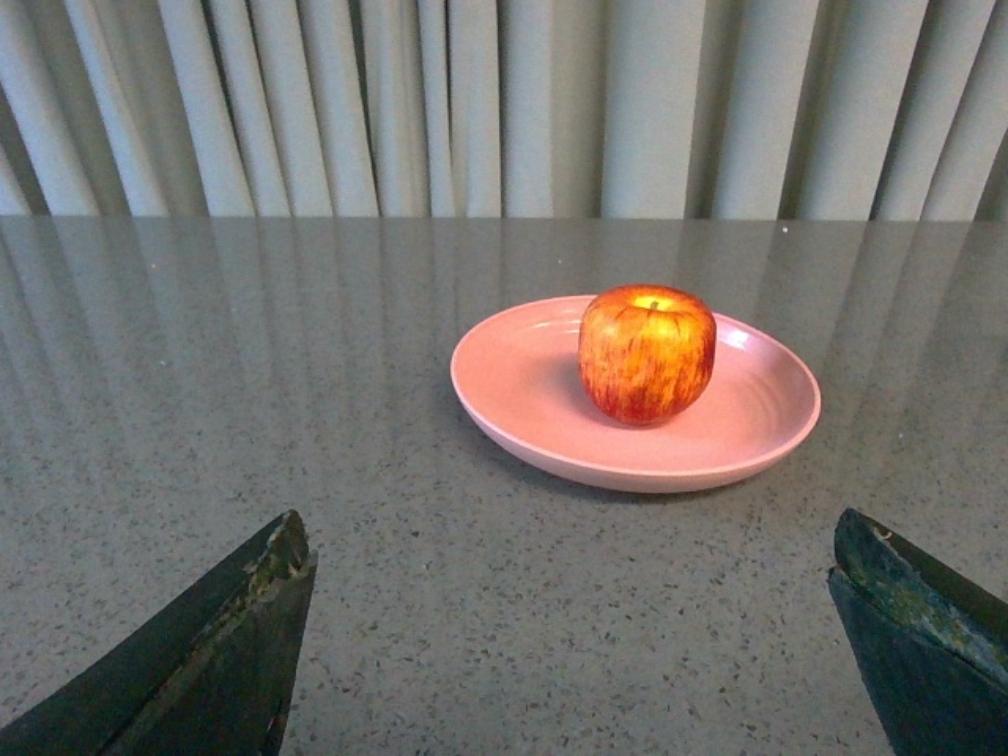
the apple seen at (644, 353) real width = 6.6 centimetres
